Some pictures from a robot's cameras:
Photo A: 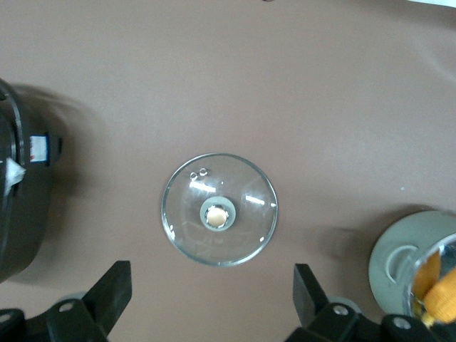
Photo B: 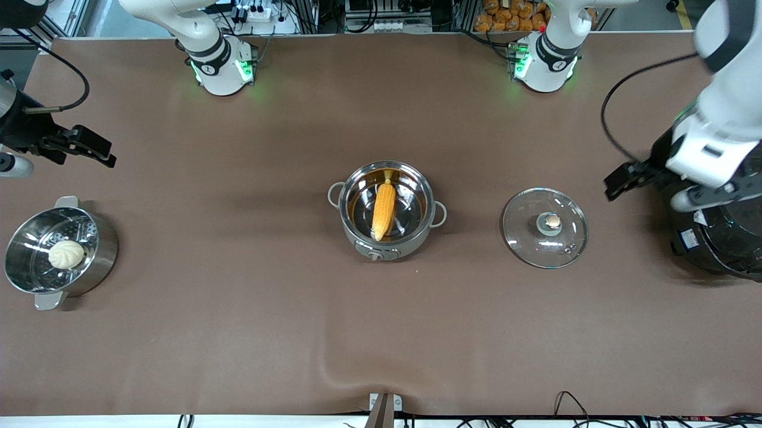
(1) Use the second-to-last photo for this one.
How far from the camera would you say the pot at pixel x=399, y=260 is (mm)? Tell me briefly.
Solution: I'd say 472 millimeters.
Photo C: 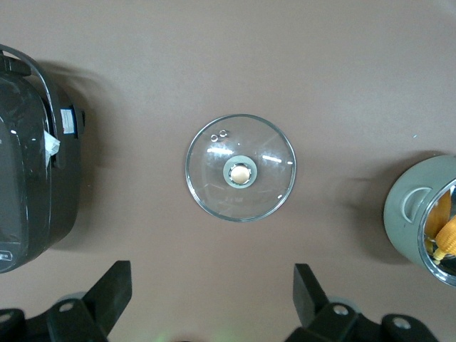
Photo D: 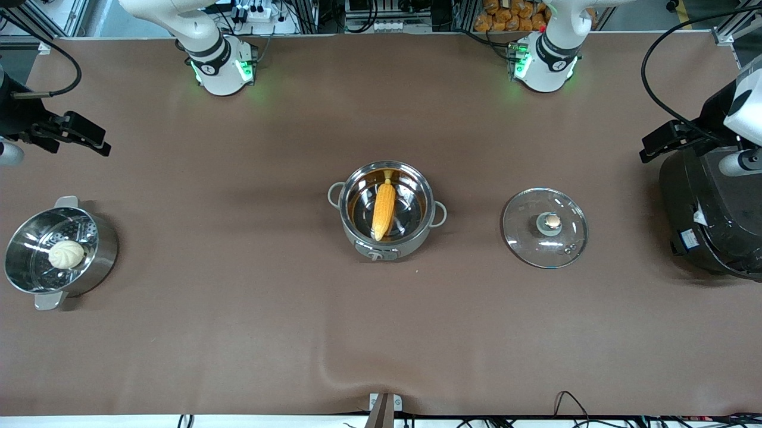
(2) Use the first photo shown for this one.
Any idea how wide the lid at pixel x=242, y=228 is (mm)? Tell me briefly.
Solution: I'd put it at 242 millimeters.
